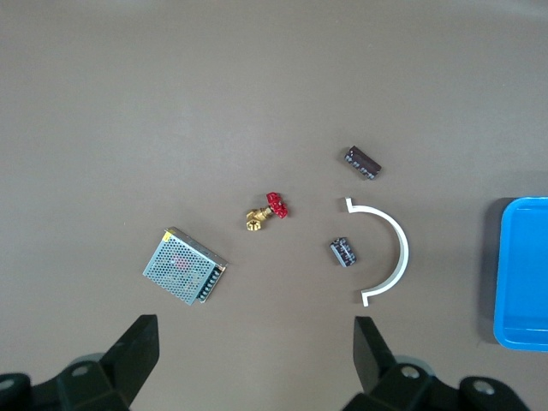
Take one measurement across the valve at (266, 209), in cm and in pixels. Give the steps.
Physical size ≈ 7.2 cm
Opposite edges: (247, 219), (282, 202)
Apparent size = √((282 - 247)² + (219 - 202)²) = 39 px
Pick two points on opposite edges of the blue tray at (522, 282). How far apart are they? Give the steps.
Physical size ≈ 25.9 cm
Opposite edges: (521, 198), (521, 348)
Apparent size = 348 - 198 = 150 px
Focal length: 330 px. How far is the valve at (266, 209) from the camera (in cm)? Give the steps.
Distance from the camera = focal length × physical size / apparent size = 330 × 7.2 / 39 = 60.9 cm
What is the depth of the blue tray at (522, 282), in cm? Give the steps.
Distance from the camera = focal length × physical size / apparent size = 330 × 25.9 / 150 = 57.0 cm
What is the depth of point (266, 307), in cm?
63.8
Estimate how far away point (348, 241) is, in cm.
60.6
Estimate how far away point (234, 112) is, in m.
0.602
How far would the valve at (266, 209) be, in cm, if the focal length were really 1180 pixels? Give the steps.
Distance from the camera = focal length × physical size / apparent size = 1180 × 7.2 / 39 = 217.8 cm
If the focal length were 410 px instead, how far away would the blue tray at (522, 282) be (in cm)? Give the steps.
Distance from the camera = focal length × physical size / apparent size = 410 × 25.9 / 150 = 70.8 cm
